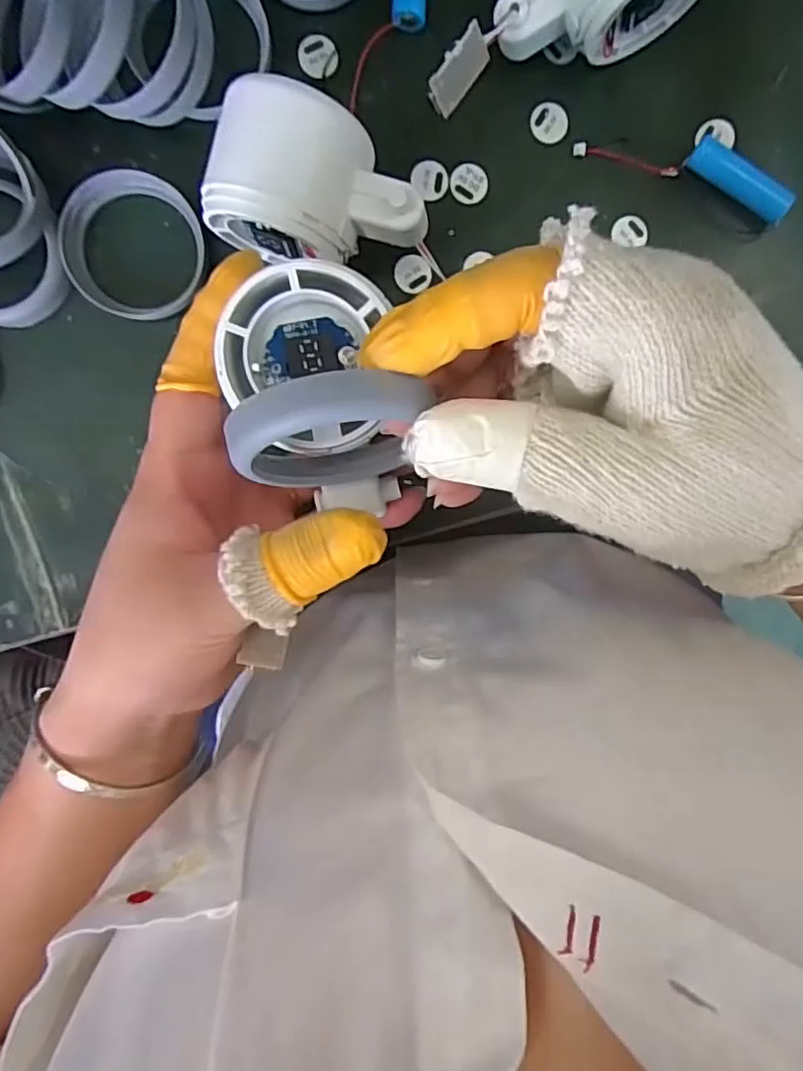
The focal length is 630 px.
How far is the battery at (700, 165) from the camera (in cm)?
28.1
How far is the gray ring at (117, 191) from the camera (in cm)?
27.1
